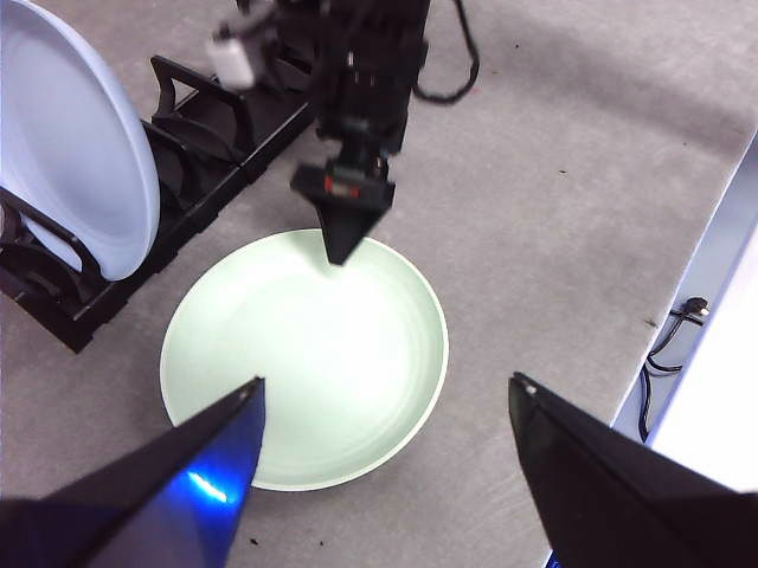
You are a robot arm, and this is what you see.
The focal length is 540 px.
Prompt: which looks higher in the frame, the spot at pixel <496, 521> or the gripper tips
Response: The gripper tips.

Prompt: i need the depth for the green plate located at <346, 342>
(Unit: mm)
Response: 403 mm.

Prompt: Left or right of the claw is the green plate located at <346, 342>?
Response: Left.

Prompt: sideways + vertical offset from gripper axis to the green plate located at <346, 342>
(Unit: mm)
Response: 31 mm to the left, 110 mm down.

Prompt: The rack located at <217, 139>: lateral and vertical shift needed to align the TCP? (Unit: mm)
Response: 155 mm to the left, 25 mm up.

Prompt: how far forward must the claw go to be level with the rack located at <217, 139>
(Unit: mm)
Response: 389 mm.

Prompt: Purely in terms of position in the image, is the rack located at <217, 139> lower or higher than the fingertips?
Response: Higher.

